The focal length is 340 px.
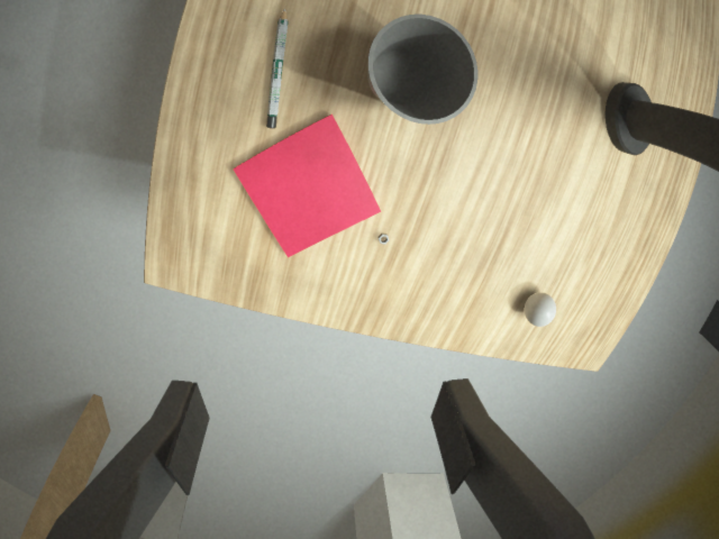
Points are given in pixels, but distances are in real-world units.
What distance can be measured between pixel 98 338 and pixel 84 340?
9.1 centimetres

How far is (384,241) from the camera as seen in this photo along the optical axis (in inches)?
13.27

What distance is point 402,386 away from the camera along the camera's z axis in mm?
1369

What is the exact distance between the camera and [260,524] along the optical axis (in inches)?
79.46

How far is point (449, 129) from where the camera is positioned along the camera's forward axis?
0.297m

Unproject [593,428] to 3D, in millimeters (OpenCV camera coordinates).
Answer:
(1827, 1178, 1960)

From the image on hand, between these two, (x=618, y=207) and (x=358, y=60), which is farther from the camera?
(x=618, y=207)

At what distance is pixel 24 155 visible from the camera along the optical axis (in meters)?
0.706

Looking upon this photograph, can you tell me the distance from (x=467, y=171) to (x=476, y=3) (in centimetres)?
17.2

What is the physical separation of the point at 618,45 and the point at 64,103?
133.1 centimetres

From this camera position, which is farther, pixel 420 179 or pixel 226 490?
pixel 226 490

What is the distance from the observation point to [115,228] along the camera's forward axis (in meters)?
0.899

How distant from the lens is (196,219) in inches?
11.92

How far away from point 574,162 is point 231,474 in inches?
81.43

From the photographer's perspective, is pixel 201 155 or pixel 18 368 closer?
pixel 201 155

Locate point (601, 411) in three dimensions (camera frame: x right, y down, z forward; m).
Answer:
(1.771, 0.990, 1.855)

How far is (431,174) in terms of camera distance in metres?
0.315
